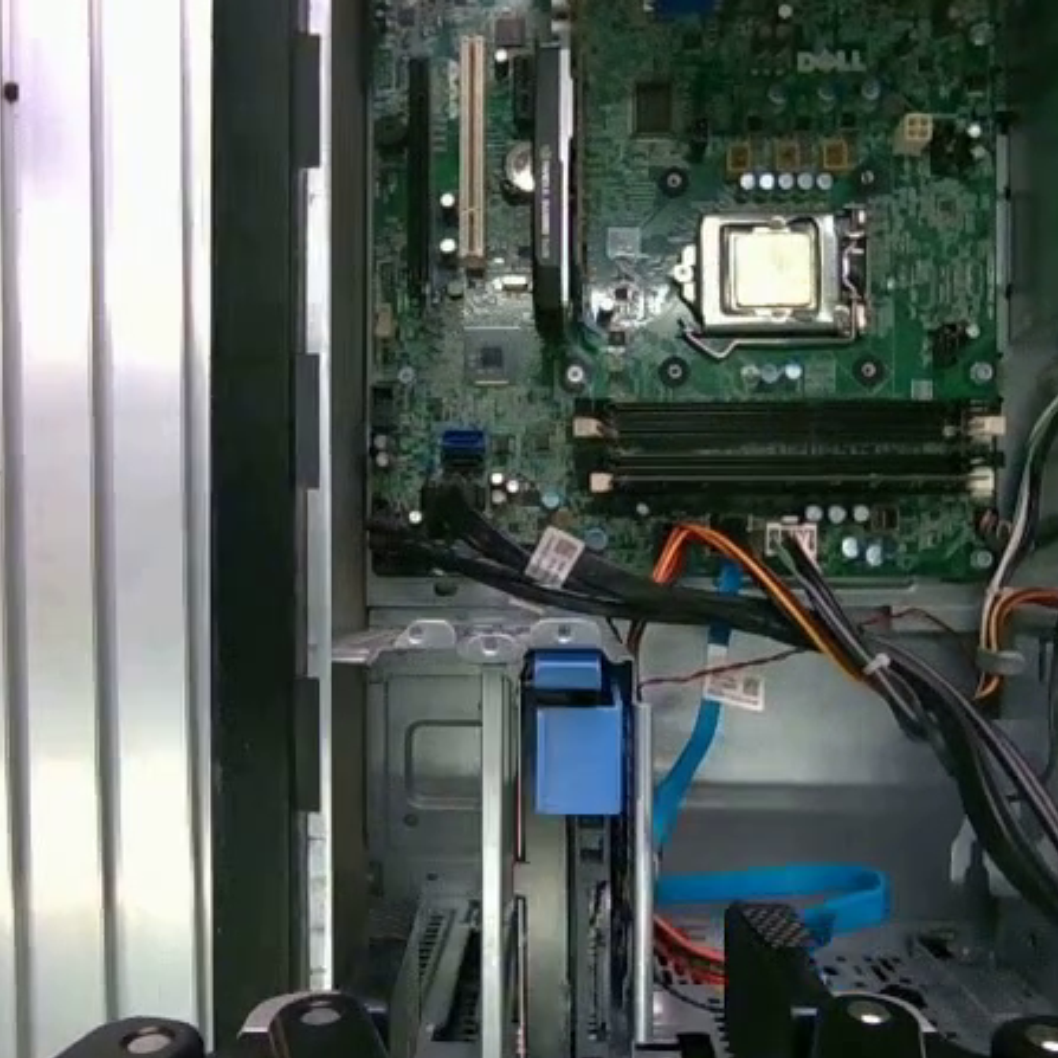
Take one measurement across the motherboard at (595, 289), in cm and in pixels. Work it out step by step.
Physical size ≈ 24.5 cm
Edges: (375, 289), (997, 289)
Apparent size = 997 - 375 = 622 px
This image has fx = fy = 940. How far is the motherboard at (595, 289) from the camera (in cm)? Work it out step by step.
Depth = focal length · physical size / apparent size = 940 · 24.5 / 622 = 37.0 cm
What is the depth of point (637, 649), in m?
0.317
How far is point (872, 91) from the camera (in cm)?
36.2
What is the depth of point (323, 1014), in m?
0.108
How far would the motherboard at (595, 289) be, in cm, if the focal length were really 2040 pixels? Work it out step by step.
Depth = focal length · physical size / apparent size = 2040 · 24.5 / 622 = 80.4 cm
